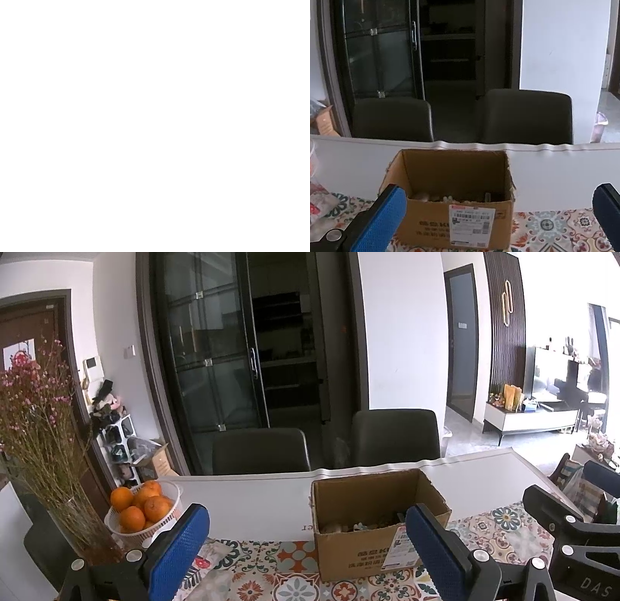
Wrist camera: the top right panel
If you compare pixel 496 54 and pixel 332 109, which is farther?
pixel 332 109

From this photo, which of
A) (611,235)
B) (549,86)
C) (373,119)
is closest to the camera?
(611,235)

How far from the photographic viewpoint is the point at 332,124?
1898mm

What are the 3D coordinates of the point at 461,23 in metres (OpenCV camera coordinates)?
(-0.094, -1.518, 3.245)

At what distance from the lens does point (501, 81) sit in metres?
1.76

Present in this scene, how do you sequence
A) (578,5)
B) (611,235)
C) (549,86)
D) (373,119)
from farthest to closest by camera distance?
(549,86)
(578,5)
(373,119)
(611,235)

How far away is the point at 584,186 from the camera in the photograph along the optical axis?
566 millimetres

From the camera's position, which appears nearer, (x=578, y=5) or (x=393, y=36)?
(x=578, y=5)

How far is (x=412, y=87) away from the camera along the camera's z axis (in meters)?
1.80

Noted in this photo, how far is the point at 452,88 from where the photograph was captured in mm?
3477

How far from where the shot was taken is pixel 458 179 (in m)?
0.53

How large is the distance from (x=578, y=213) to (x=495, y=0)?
1.51 meters

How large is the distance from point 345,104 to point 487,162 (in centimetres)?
184.6

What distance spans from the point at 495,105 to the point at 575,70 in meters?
0.86

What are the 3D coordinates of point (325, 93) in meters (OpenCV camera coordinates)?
(-1.252, -0.275, 1.788)

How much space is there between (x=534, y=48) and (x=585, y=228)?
1237 mm

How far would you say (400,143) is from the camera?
2.711 ft

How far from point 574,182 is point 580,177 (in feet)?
0.10

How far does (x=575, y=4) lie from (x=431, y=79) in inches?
105.98

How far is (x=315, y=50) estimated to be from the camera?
161.1cm

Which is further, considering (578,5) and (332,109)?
(332,109)

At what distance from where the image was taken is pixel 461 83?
3633mm

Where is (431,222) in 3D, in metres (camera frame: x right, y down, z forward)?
(-0.066, 0.175, 0.397)
